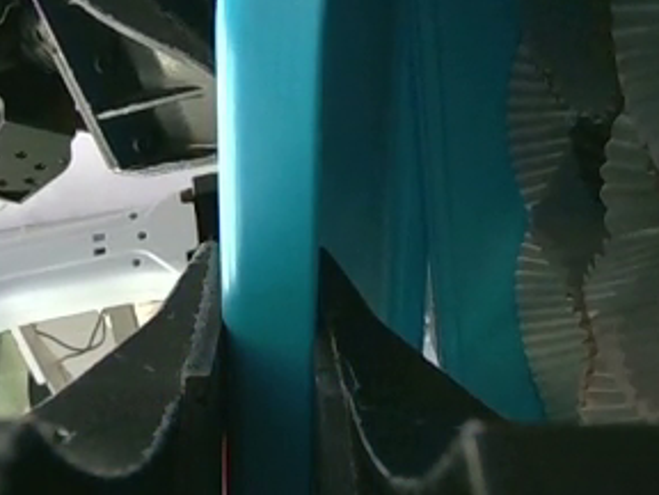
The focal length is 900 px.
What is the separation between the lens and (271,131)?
0.325ft

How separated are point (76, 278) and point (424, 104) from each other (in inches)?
15.36

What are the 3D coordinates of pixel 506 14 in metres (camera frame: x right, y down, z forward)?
(0.049, -0.065, 0.248)

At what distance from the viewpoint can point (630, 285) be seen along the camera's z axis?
21.3 cm

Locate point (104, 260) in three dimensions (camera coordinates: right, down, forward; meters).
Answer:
(-0.147, 0.008, 0.582)

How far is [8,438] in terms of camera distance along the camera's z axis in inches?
1.47

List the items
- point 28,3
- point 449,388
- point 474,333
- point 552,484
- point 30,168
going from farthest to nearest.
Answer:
point 30,168 → point 28,3 → point 474,333 → point 449,388 → point 552,484

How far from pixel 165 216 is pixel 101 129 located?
298 millimetres

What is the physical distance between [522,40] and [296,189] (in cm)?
16.7

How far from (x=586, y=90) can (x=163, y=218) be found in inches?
16.52

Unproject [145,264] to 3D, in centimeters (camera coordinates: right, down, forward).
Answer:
(-12.0, 1.0, 58.0)

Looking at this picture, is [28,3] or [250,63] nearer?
[250,63]

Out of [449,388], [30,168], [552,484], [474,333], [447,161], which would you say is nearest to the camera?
[552,484]

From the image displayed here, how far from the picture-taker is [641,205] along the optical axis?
20.2 cm

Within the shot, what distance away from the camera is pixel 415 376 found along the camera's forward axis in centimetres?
9.1

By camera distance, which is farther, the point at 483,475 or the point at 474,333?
the point at 474,333

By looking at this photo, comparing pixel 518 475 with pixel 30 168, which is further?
pixel 30 168

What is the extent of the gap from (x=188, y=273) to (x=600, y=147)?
11.8 centimetres

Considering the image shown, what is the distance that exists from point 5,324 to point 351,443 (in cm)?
56.9

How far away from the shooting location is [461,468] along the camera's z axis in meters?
0.039

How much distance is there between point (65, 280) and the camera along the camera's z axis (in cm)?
58.0

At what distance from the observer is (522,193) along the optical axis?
0.277m

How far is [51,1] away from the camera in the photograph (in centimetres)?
27.9
